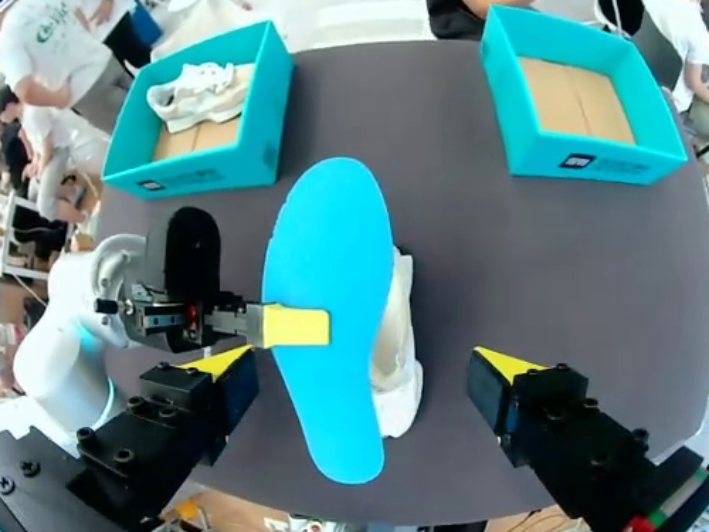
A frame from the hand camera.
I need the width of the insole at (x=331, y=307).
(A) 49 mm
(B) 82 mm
B

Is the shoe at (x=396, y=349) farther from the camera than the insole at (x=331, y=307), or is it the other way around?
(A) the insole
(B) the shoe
B

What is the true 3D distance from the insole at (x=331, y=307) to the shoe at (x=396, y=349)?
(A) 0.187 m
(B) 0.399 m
A

